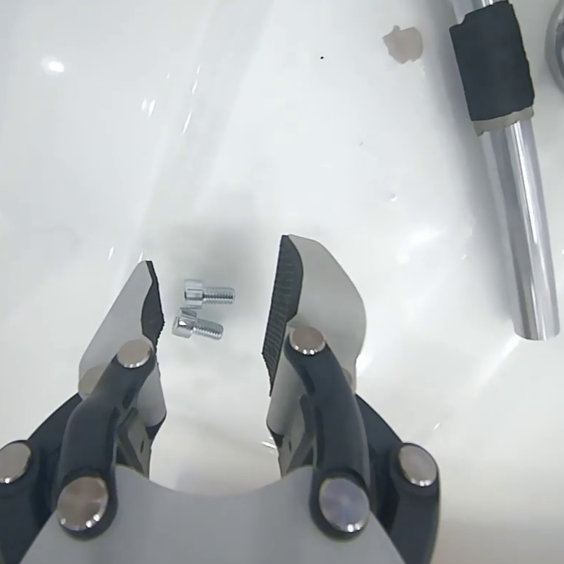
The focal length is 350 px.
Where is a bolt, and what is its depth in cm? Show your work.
Location: (186, 324)
Edge pixels: (176, 319), (221, 334)
Apparent size = √((221 - 176)² + (334 - 319)²) = 47 px
True size ≈ 2.2 cm
Distance = focal length · true size / apparent size = 350 · 2.2 / 47 = 16.4 cm
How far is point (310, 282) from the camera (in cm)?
9.9
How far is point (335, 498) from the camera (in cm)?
5.5
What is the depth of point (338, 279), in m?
0.100
